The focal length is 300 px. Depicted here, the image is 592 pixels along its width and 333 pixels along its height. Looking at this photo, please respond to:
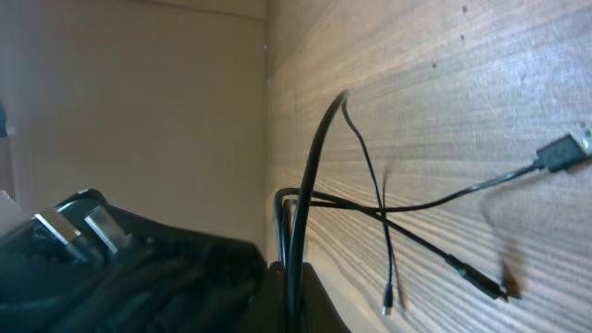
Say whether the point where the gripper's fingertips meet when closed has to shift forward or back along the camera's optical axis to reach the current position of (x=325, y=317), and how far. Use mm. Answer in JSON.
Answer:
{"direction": "back", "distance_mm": 35}

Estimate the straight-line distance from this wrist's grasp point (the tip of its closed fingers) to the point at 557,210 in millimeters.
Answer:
156

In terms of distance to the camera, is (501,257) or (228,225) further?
(228,225)

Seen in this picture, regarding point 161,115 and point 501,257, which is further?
point 161,115

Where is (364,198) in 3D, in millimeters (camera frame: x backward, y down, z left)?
(-343, 37, -82)

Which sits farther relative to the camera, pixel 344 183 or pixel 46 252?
pixel 344 183

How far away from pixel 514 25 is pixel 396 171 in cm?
14.5

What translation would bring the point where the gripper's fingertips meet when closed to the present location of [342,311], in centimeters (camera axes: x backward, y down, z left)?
(-30.2, 15.8, -6.6)

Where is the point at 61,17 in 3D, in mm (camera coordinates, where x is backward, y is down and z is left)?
(-676, -339, 526)

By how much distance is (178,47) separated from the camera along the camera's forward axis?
0.738 meters

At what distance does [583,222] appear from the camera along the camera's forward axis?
5.83 inches

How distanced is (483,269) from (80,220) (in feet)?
0.751

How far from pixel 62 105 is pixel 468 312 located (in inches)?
33.52

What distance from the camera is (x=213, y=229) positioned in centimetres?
79.8

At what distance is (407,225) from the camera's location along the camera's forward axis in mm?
273

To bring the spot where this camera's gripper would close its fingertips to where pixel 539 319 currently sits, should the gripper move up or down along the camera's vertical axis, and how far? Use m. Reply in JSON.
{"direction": "down", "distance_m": 0.052}

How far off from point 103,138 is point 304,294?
31.35 inches

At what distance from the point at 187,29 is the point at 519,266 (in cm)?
79.7

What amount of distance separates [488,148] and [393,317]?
191 millimetres

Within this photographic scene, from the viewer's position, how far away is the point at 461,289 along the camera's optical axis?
217mm

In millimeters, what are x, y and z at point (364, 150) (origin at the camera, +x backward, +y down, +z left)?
(-342, -18, -82)

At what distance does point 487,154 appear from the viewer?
0.645ft

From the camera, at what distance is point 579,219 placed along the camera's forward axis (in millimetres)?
149

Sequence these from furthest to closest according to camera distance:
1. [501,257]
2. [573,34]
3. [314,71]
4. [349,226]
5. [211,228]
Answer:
[211,228]
[314,71]
[349,226]
[501,257]
[573,34]

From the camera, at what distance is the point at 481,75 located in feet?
0.655

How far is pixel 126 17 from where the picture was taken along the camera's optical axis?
70.5 cm

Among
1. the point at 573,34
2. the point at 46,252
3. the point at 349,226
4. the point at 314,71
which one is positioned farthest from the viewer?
the point at 314,71
